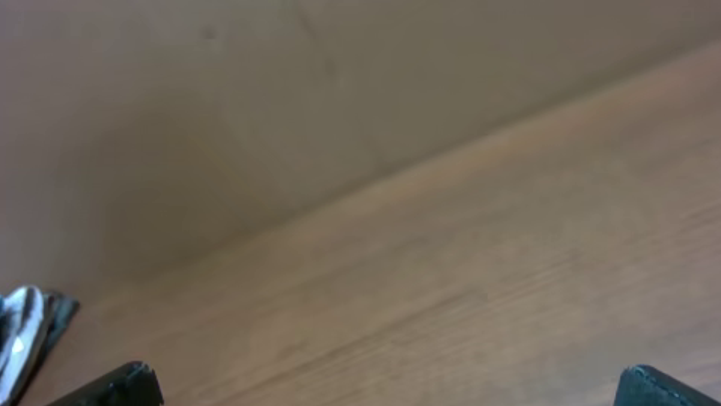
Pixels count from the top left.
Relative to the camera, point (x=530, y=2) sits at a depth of 53.4 cm.
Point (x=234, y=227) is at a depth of 70.9 cm.
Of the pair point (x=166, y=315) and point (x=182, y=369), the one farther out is point (x=166, y=315).
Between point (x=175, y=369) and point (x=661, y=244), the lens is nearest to point (x=661, y=244).
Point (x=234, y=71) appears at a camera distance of 58.5 cm.
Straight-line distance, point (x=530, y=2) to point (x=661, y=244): 31.8 cm.
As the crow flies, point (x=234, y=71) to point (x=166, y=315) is 32.2 cm.
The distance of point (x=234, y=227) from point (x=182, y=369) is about 23.3 cm.
